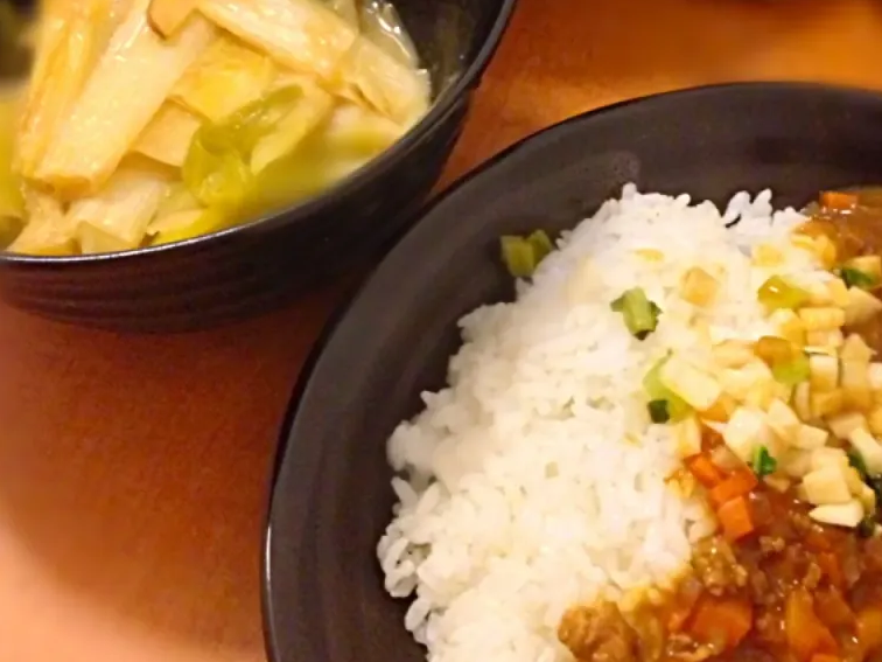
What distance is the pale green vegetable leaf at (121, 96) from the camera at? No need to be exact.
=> ~39 cm
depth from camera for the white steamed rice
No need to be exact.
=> ~39 cm
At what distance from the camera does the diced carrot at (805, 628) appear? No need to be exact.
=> ~37 cm
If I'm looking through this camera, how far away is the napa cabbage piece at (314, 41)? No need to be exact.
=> ~41 cm
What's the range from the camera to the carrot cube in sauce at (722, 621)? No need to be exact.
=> ~37 cm
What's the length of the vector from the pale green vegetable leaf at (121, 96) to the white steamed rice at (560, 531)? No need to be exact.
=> ~13 cm
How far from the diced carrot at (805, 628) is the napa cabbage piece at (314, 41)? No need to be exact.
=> ~16 cm
